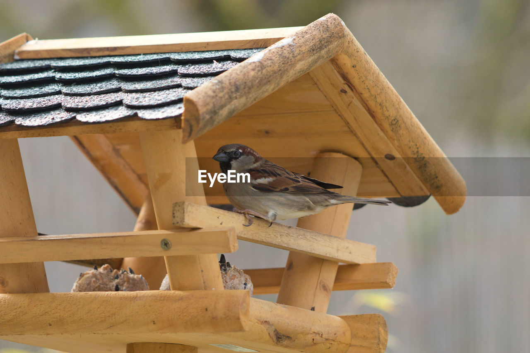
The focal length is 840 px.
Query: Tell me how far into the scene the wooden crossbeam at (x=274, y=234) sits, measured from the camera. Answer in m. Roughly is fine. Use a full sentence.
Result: The wooden crossbeam at (x=274, y=234) has a depth from the camera of 0.61 metres.
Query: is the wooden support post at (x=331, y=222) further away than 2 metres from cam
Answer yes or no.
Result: No.
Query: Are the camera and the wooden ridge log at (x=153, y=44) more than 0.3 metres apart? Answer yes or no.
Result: Yes.
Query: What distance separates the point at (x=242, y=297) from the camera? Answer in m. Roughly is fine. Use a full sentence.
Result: The estimated depth of the point at (x=242, y=297) from the camera is 0.55 metres.
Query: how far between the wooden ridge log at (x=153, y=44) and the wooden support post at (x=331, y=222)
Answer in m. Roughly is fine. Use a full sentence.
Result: The 3D distance between the wooden ridge log at (x=153, y=44) and the wooden support post at (x=331, y=222) comes to 0.22 metres.
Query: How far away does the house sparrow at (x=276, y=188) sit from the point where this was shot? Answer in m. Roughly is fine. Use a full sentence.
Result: Looking through the camera, the house sparrow at (x=276, y=188) is about 0.63 metres away.
